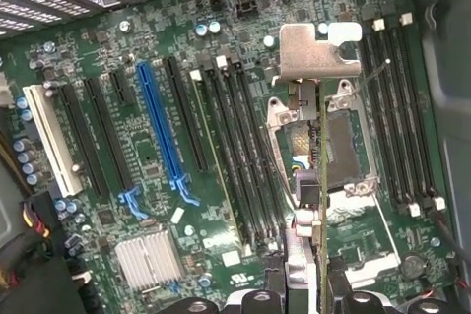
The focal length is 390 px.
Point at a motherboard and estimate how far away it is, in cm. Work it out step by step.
Position in the image: (157, 125)
Edge pixels: (54, 199), (428, 92)
Span in pixels = √((428 − 54)² + (199 − 92)²) = 389 px
Real span ≈ 30.7 cm
Depth = focal length × real span ÷ span in pixels = 390 × 30.7 ÷ 389 = 30.8 cm
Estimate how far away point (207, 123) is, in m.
0.297
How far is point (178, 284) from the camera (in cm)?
32.5
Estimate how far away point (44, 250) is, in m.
0.280
